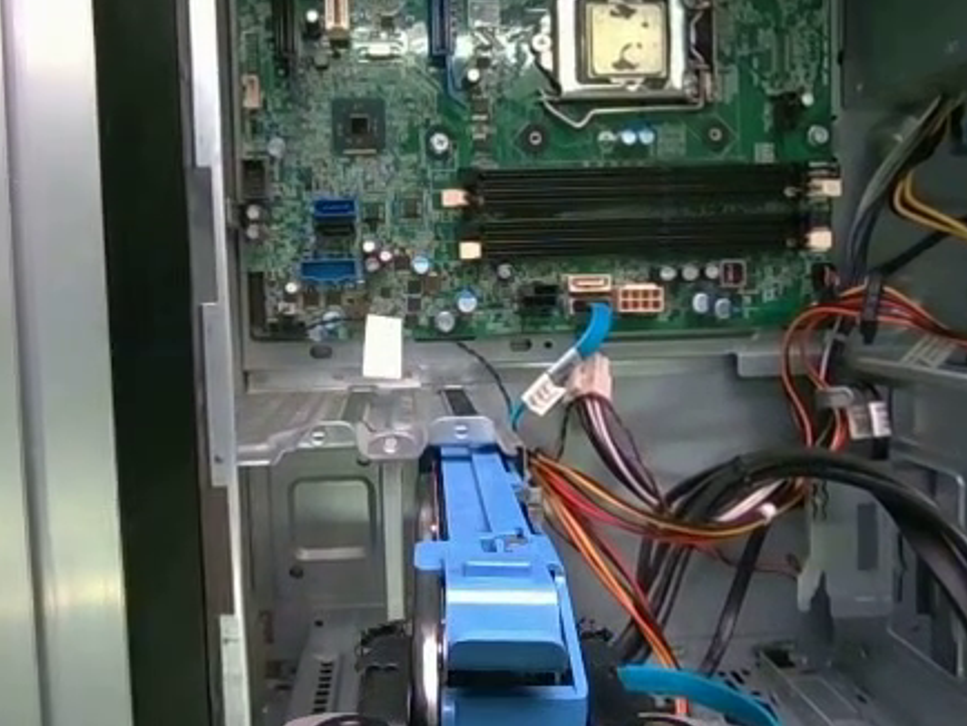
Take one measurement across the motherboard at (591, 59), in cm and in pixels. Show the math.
Physical size ~ 24.2 cm
Opposite edges: (239, 64), (832, 56)
Size in pixels = sqrt((832 - 239)**2 + (64 - 56)**2) = 593 px
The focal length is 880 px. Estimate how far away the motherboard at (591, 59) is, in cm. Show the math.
Distance from the camera = focal length * physical size / size in pixels = 880 * 24.2 / 593 = 35.9 cm
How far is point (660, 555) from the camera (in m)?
0.327
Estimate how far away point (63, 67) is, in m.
0.366
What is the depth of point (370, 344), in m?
0.308
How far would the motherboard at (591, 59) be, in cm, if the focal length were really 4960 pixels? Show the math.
Distance from the camera = focal length * physical size / size in pixels = 4960 * 24.2 / 593 = 202.4 cm
